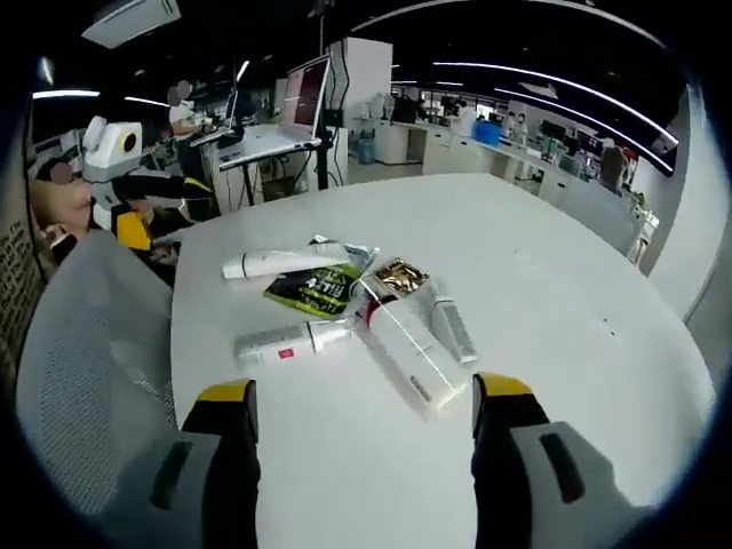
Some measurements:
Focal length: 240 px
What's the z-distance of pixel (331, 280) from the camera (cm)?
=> 32.7
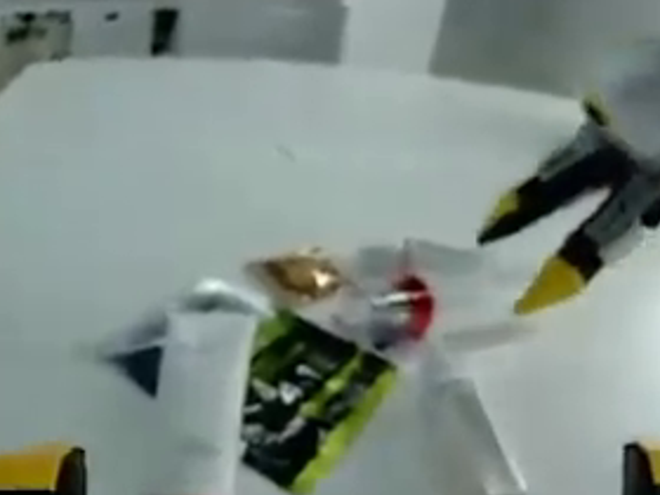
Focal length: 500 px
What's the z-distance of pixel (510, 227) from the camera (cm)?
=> 35.6
